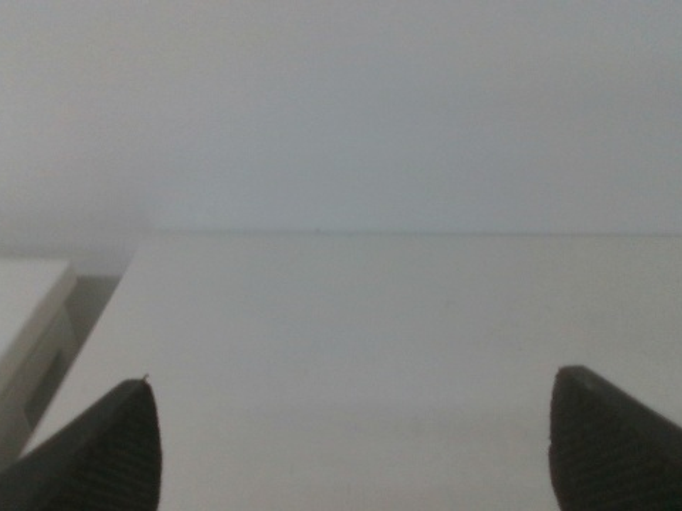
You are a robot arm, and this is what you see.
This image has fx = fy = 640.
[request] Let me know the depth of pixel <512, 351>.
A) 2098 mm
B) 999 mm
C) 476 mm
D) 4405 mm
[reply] C) 476 mm
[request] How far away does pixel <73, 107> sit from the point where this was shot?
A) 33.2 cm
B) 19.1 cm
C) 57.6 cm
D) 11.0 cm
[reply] C) 57.6 cm
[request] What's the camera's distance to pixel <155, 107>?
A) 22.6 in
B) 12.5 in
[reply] A) 22.6 in
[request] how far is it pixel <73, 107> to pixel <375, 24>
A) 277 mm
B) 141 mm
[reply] A) 277 mm
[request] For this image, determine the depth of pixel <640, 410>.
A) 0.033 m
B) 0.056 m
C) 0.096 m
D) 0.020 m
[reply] C) 0.096 m
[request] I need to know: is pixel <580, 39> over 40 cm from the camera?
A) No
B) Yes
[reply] B) Yes
